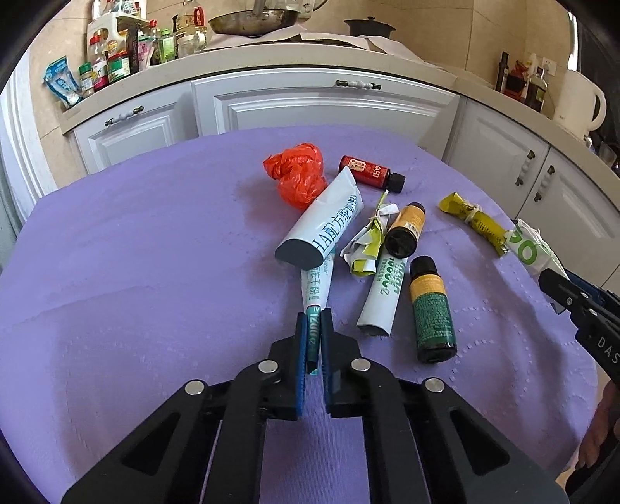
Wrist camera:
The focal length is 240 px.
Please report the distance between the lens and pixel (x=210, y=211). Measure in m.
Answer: Estimated at 0.202 meters.
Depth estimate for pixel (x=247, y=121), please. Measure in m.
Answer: Close to 0.481 meters.
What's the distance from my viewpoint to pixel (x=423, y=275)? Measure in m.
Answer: 0.140 meters or so.
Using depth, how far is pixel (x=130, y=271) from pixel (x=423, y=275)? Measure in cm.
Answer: 21.9 centimeters or so.
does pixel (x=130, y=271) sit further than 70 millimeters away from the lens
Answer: yes
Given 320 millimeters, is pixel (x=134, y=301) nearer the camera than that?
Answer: yes
